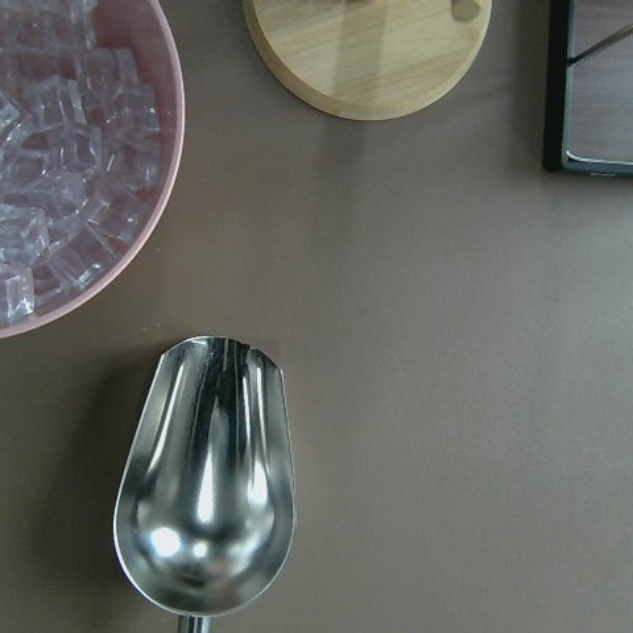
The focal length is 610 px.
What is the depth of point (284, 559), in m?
0.33
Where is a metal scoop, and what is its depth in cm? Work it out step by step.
Location: (203, 508)
Endpoints: (125, 465), (293, 507)
Span in the image = √((293 − 125)² + (507 − 465)²) = 173 px
Actual span ≈ 9.5 cm
Depth = focal length × actual span / span in the image = 610 × 9.5 / 173 = 33.5 cm
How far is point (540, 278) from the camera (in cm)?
38.6
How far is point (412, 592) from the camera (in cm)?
38.6
